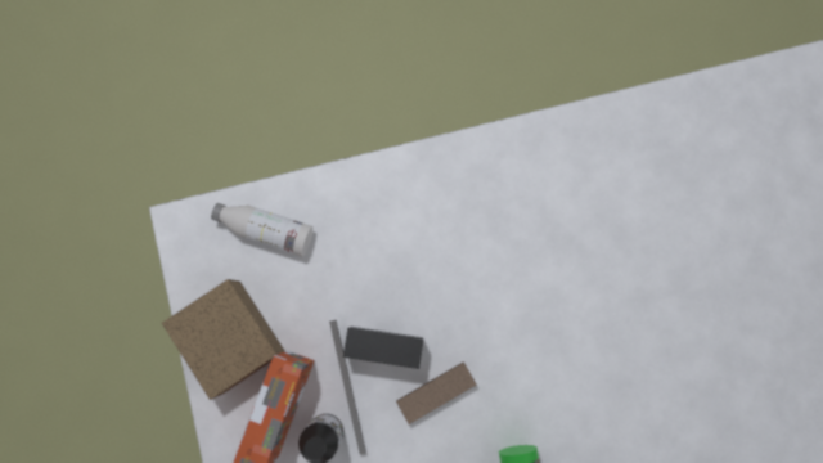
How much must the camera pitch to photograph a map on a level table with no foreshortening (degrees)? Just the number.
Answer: 7
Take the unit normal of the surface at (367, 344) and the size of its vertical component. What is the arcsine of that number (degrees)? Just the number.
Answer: 90
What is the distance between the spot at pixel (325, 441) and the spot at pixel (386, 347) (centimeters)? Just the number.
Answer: 16
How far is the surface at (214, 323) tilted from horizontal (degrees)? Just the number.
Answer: 0
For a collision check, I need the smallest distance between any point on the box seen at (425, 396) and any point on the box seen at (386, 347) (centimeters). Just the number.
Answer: 3
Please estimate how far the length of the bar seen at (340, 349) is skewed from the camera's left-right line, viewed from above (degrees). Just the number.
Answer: 76
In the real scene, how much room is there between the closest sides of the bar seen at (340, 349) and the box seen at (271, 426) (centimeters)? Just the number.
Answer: 4
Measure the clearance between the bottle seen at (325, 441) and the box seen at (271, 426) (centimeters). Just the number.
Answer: 3
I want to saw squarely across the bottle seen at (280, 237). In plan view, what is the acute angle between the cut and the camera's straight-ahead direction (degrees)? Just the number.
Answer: 18
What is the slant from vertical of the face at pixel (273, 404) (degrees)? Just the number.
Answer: 90
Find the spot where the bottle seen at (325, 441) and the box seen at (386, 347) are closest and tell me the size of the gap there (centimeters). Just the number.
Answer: 10
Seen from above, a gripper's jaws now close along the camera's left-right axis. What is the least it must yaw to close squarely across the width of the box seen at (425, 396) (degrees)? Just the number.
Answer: 59
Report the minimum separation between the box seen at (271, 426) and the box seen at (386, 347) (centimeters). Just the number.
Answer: 5
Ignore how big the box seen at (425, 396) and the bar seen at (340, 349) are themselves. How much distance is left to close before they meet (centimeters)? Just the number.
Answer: 7
